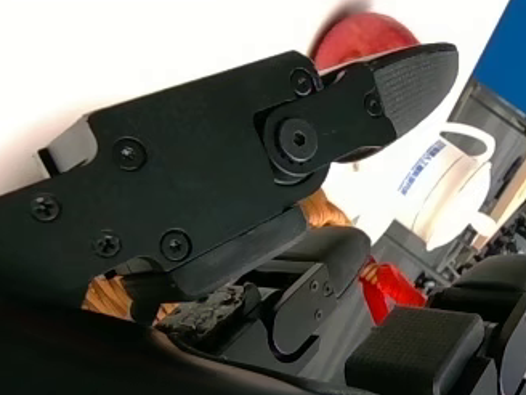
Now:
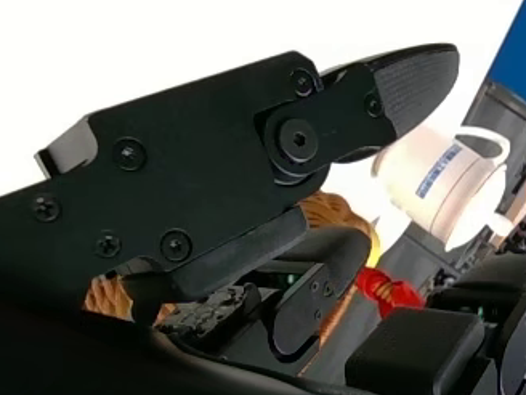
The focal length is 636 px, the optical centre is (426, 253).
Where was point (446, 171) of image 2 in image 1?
[429, 167]
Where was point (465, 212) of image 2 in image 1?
[448, 211]
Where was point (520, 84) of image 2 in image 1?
[504, 86]
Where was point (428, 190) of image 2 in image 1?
[411, 186]
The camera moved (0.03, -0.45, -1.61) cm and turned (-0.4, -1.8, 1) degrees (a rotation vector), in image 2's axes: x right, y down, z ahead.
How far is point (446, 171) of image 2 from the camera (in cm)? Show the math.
Same point in image 1: (429, 167)
Lens distortion: small
Corrected for the turn = (429, 167) rotated by (0.4, 1.8, -1) degrees = (447, 162)
Parallax in y = 162 - 171 = -9 px, too small to triangulate
Estimated depth: about 53.1 cm
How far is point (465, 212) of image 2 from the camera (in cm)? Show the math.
Same point in image 1: (448, 211)
Lens distortion: small
Corrected for the turn = (448, 211) rotated by (0.4, 1.8, -1) degrees = (467, 206)
Parallax in y = 206 - 212 = -6 px, too small to triangulate
Estimated depth: about 53.5 cm
